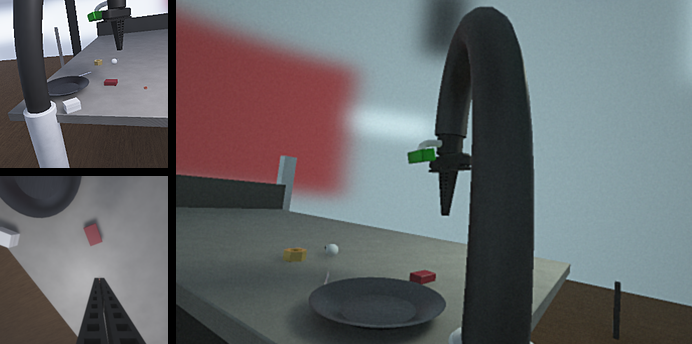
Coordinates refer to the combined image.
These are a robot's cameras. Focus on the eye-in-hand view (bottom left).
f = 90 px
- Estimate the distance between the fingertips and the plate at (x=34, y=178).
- 228 millimeters.
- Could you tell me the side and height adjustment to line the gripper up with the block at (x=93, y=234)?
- 4 millimeters to the left, 44 millimeters up.
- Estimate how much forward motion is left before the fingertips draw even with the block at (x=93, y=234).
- 107 millimeters.
